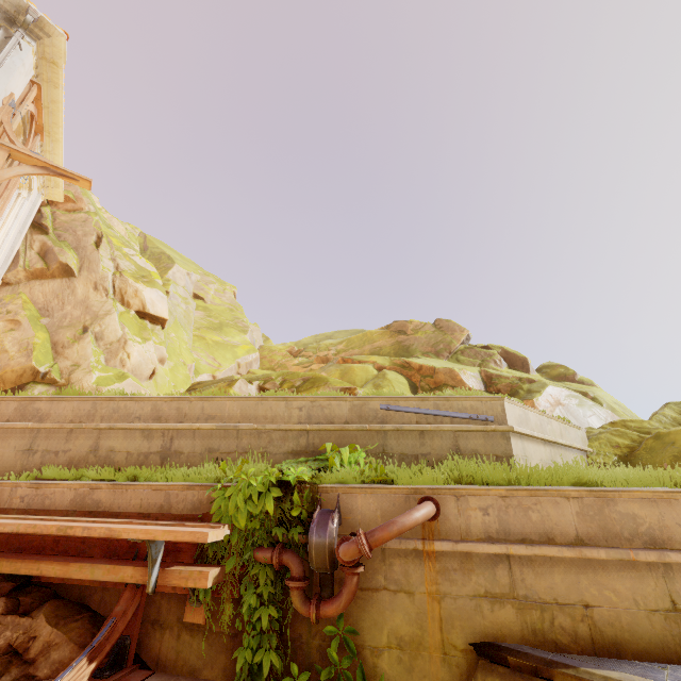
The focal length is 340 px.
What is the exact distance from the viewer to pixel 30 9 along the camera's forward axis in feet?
24.9

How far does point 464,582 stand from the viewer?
351 centimetres

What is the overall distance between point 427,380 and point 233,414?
955 centimetres

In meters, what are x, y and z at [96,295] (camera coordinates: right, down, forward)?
(-7.93, -1.47, 11.05)

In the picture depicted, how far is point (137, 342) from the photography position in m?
11.1

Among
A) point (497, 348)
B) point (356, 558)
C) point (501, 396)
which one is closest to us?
point (356, 558)

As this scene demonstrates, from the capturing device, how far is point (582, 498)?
356 cm

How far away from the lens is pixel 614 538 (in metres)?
3.38

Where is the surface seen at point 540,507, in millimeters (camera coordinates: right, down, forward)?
(2121, 1770, 3619)

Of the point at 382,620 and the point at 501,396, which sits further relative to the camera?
the point at 501,396

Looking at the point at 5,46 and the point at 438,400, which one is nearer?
the point at 438,400

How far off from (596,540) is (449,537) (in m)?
1.41

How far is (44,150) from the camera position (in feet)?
35.3

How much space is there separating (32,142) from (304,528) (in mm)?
12878

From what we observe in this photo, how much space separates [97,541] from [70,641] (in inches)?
40.3

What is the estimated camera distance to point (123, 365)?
10609mm

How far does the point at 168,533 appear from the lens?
11.1ft

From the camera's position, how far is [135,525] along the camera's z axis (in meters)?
3.78

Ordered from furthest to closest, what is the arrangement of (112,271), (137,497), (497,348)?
1. (497,348)
2. (112,271)
3. (137,497)

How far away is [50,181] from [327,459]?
14.0 meters

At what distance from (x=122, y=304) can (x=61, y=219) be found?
4523 millimetres

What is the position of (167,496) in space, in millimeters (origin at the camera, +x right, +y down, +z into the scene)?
(-2339, 2108, 4605)

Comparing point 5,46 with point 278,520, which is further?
point 5,46
